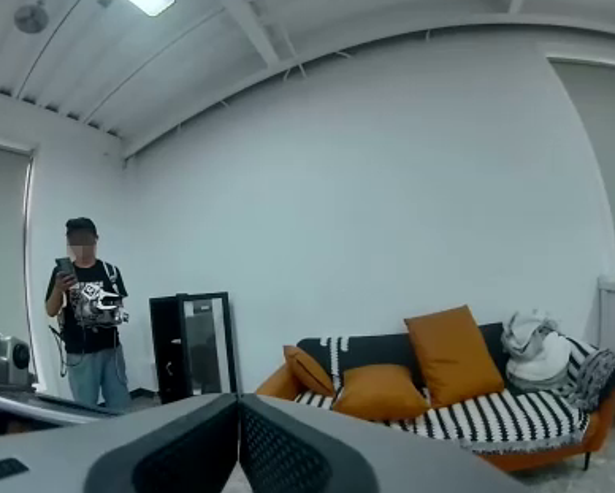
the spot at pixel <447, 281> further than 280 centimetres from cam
No
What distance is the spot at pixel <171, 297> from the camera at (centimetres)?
153 centimetres
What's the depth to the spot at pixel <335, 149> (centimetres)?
169 centimetres
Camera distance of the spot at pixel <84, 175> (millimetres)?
1726 millimetres
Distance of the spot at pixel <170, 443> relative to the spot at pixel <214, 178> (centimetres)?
214 centimetres
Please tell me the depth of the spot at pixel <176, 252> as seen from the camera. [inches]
78 inches
